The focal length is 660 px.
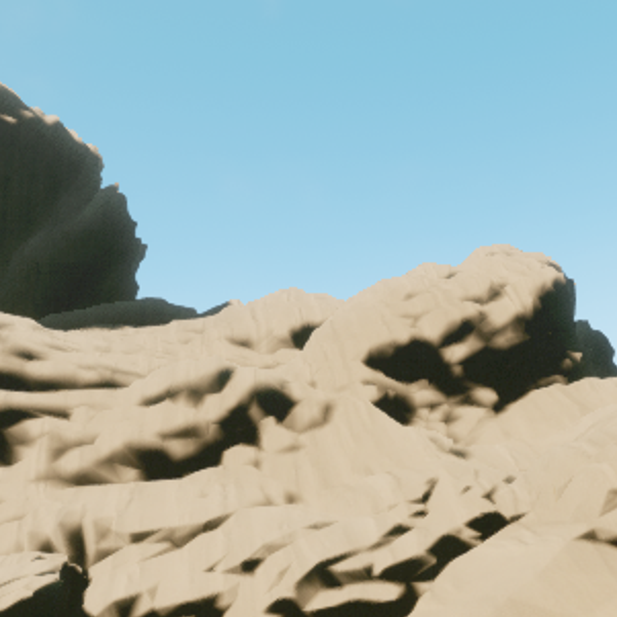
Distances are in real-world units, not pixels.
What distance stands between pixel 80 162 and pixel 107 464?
149 feet

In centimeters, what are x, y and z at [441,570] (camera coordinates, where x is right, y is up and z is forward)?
(366, -703, 1741)

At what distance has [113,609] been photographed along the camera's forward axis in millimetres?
18705

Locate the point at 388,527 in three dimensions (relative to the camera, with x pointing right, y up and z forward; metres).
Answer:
(2.36, -6.20, 18.51)

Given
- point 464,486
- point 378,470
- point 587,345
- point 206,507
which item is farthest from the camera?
point 587,345

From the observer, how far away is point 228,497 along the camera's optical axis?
871 inches

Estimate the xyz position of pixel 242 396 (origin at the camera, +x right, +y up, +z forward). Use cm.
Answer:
(-252, -364, 2760)

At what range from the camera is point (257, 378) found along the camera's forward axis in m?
27.6

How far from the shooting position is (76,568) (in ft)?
69.0

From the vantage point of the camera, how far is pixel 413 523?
1910cm

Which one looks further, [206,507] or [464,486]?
[206,507]

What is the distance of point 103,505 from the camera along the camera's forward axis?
2275 centimetres

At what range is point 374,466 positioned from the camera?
2352 cm

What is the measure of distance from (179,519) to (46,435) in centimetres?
829

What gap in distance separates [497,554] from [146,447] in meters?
15.0

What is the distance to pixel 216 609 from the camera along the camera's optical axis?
1863 cm

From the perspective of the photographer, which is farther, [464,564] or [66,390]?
[66,390]

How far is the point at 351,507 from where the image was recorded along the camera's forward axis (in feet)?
70.1

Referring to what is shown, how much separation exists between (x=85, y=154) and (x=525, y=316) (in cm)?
4880

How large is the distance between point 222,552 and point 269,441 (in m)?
7.14

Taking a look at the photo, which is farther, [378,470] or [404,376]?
[404,376]

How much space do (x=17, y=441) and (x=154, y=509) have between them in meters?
8.11

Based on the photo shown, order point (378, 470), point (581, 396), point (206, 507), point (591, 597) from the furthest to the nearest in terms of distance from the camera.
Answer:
point (581, 396), point (378, 470), point (206, 507), point (591, 597)
